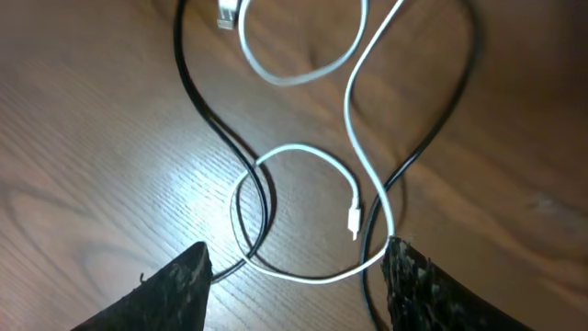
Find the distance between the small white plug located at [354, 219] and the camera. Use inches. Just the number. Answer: 8.8
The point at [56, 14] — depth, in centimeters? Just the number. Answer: 24.2
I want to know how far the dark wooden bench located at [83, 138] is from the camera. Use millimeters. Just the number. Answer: 257
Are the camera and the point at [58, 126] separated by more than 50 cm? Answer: no
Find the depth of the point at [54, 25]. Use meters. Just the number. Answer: 0.244
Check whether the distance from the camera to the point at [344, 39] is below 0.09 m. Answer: no
